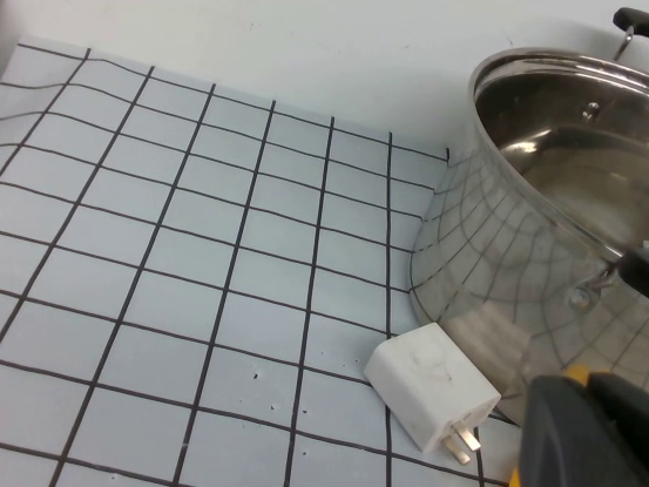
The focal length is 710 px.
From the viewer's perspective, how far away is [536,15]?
52.3cm

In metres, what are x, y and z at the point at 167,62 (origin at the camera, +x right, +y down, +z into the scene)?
(-0.124, -0.143, 0.561)

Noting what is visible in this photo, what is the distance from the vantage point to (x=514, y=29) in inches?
20.85

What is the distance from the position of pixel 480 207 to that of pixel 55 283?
0.731ft

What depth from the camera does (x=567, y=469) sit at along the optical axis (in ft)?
0.28

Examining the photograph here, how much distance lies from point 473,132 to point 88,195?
230mm

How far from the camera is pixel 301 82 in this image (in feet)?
1.85

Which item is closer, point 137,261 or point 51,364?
point 51,364

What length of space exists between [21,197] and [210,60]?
0.21m

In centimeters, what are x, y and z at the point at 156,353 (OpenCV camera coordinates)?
(-8.4, 5.5, 35.4)

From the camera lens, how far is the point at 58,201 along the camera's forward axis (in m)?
0.42

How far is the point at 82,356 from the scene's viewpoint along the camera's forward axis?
0.34 metres

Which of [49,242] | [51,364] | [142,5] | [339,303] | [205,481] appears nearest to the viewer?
[205,481]

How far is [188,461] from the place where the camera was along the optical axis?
1.033ft

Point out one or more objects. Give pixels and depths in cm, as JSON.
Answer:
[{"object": "white charger plug", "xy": [435, 387], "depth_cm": 34.7}]

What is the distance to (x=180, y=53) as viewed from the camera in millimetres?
555

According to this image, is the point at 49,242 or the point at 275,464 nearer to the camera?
the point at 275,464

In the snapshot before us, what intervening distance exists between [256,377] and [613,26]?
37.1 centimetres
